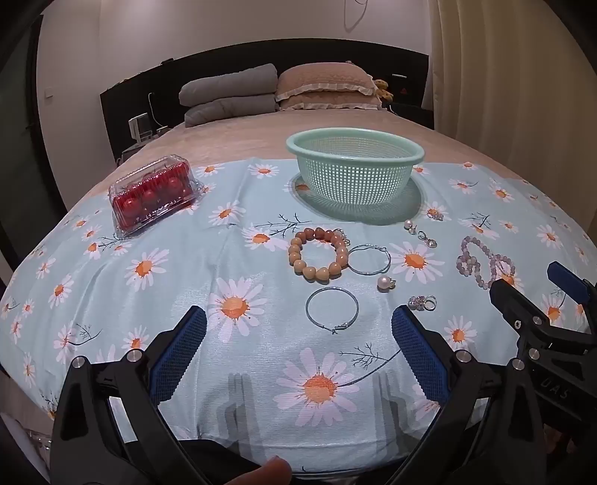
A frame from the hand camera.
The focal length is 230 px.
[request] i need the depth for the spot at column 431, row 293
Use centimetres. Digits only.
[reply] 19
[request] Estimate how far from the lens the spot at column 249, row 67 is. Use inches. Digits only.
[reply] 54
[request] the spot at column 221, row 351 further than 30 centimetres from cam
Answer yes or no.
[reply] no
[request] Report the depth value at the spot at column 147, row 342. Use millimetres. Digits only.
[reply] 162
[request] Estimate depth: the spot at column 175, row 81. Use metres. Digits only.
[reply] 1.34
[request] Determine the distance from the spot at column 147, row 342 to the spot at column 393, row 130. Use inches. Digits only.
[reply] 36
